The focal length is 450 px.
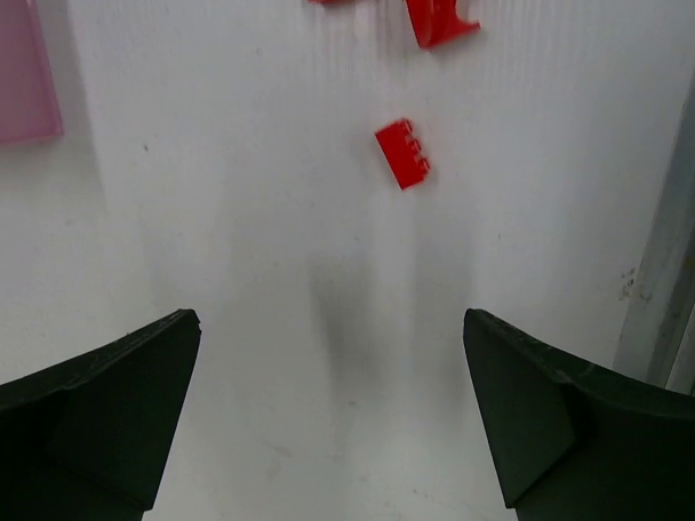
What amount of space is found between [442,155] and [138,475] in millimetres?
144

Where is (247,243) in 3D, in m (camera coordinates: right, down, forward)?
(-0.048, -0.008, 0.213)

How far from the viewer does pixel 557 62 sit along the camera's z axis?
151 millimetres

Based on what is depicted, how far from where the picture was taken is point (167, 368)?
12.6 cm

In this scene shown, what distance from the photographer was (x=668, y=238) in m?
0.162

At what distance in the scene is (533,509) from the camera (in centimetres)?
9.6

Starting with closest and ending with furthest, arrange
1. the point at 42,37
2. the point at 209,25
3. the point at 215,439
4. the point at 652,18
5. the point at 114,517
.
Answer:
the point at 114,517, the point at 652,18, the point at 209,25, the point at 42,37, the point at 215,439

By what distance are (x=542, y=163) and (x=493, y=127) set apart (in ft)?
0.074

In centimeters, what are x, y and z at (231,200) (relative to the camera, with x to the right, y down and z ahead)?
(-5.3, -2.7, 20.6)

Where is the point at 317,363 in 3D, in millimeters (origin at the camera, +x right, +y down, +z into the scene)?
(-16, 53, 230)

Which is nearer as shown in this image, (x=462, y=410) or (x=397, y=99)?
(x=397, y=99)

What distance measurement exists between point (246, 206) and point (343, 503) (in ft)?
0.619

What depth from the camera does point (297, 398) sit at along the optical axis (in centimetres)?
24.3

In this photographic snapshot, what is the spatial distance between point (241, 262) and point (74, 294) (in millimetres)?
118

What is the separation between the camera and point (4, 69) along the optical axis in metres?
0.189

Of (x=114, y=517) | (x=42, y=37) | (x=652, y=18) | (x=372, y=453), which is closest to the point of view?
(x=114, y=517)

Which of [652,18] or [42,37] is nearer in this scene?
[652,18]

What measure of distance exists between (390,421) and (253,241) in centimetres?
11.6

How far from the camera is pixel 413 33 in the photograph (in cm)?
15.9

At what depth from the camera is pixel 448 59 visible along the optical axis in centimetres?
15.9

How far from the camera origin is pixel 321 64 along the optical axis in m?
0.171

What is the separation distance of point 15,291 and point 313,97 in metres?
0.231

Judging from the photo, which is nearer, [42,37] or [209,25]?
[209,25]
